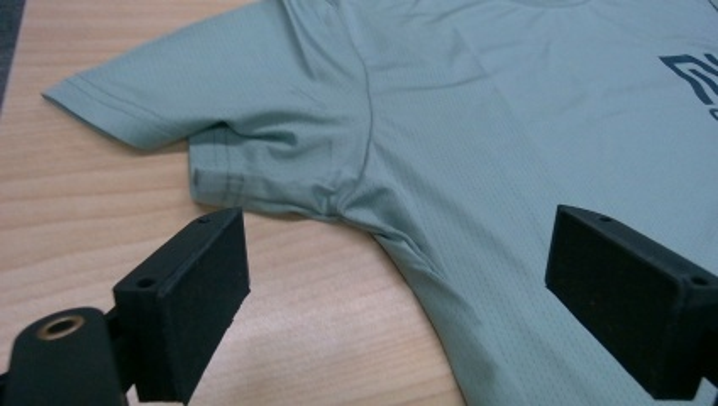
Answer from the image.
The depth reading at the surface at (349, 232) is 17.5 cm.
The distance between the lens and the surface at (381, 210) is 17.4 cm.
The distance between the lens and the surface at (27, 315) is 13.4 cm.
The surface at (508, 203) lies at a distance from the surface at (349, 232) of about 8.8 cm.
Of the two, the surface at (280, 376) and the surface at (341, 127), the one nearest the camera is the surface at (280, 376).
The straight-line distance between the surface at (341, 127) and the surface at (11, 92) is 16.6 cm.
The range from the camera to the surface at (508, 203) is 19.6 cm.
